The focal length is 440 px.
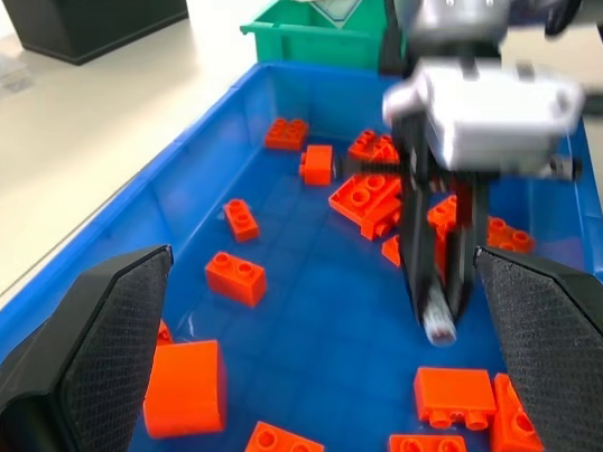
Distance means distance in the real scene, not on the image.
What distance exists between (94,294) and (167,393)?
11.9 centimetres

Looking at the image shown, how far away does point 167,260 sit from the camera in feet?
0.33

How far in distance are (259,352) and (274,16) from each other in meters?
0.33

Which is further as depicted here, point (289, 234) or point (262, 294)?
point (289, 234)

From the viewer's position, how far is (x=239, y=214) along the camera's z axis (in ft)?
0.91

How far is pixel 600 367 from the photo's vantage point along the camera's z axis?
2.56 inches

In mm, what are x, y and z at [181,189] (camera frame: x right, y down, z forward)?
(-72, -21, 260)

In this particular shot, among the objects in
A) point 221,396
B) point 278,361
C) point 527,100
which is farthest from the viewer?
point 278,361

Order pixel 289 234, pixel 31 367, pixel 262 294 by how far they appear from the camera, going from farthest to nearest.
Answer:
1. pixel 289 234
2. pixel 262 294
3. pixel 31 367

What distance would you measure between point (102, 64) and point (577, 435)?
602 mm

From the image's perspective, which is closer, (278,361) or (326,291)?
(278,361)

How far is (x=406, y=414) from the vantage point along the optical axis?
0.632ft

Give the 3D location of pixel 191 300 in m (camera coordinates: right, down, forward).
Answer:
(-0.061, 0.042, 0.241)

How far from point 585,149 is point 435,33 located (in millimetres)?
117

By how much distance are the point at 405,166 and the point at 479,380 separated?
0.10 meters

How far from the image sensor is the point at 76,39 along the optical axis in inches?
20.50

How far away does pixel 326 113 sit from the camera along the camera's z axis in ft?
1.16

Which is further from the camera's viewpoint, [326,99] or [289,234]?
[326,99]

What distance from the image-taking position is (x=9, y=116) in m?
0.44

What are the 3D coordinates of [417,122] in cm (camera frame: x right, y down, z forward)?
(5.1, -4.5, 19.5)

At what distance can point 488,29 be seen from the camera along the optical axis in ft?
0.64

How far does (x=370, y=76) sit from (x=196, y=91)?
211 millimetres

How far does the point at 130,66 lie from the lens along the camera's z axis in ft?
1.75
